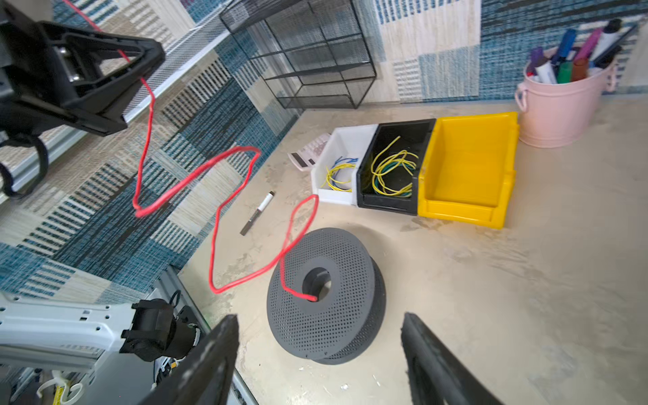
1. Please tell me the depth of pixel <444, 390> as seen from the camera. Report lengths in centimetres. Tell me briefly.
Roughly 6 cm.
2. Please tell me the depth of the grey perforated spool at <336, 326> as seen from the camera. Report lengths in centimetres. Tell me briefly.
Roughly 33 cm.
3. Please tell me the depth of pixel <380, 65> as seen from the camera. Report lengths in centimetres. Tell me briefly.
Roughly 63 cm.
4. Please tell me the depth of pixel <309, 145> as seen from the camera. Report lengths in centimetres. Tell me briefly.
Roughly 72 cm.
5. Please tell me the depth of pixel <191, 103> as seen from the camera. Report lengths in centimetres. Tell me briefly.
Roughly 70 cm.
6. Please tell me the depth of pixel <75, 194> as seen from the camera. Report lengths in centimetres. Tell me briefly.
Roughly 57 cm.
